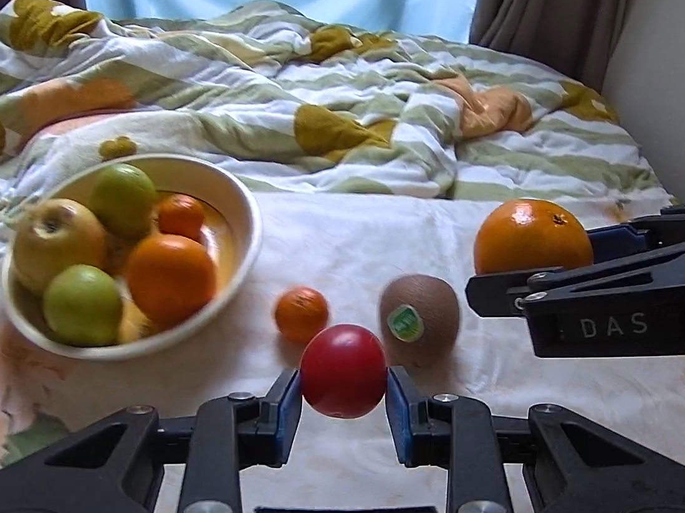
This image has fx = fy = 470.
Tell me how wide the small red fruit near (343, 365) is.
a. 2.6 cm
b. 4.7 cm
a. 2.6 cm

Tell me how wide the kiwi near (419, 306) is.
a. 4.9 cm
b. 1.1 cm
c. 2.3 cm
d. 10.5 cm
a. 4.9 cm

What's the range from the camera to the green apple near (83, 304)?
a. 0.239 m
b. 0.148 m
a. 0.239 m

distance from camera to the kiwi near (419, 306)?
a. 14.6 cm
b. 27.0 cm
b. 27.0 cm

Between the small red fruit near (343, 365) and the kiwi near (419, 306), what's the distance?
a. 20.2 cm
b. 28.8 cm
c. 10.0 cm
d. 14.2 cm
d. 14.2 cm

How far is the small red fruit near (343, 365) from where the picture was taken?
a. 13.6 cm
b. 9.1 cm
a. 13.6 cm

